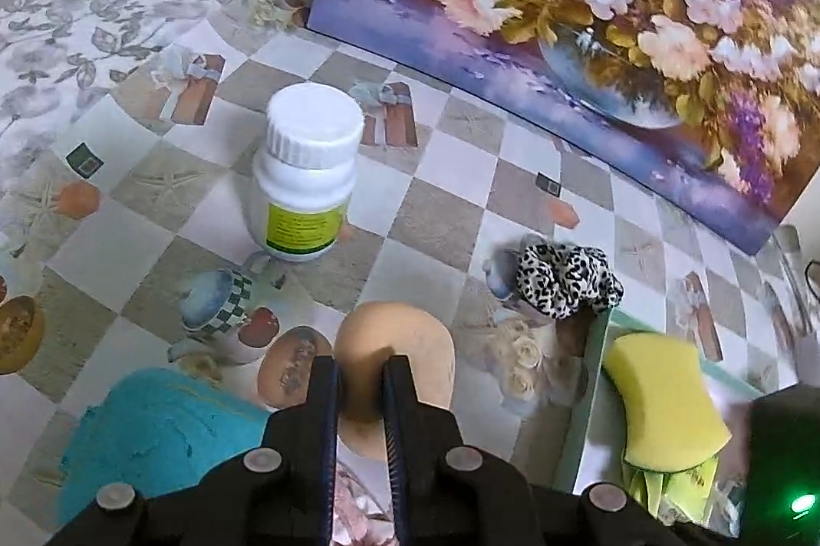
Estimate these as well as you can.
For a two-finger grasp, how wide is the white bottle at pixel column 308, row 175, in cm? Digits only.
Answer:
5.7
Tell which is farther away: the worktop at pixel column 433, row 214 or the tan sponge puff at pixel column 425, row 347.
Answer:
worktop
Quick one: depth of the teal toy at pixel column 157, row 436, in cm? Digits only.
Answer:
14.0
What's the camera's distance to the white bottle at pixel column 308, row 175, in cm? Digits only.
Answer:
23.6
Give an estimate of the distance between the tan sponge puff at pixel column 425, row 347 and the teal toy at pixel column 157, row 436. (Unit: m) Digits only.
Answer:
0.094
